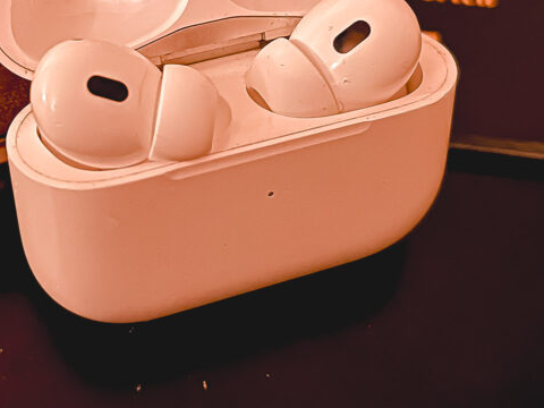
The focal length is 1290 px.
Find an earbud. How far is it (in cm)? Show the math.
Location: (120, 107)
Edges: (30, 91), (213, 122)
Span in pixels = √((213 − 30)² + (122 − 91)²) = 186 px
Real span ≈ 2.4 cm
Depth = focal length × real span ÷ span in pixels = 1290 × 2.4 ÷ 186 = 16.6 cm
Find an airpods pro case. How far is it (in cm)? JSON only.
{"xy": [219, 30], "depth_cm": 18.9}
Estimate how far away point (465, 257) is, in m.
0.21
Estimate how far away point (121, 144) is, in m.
0.17
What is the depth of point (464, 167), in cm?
21.3
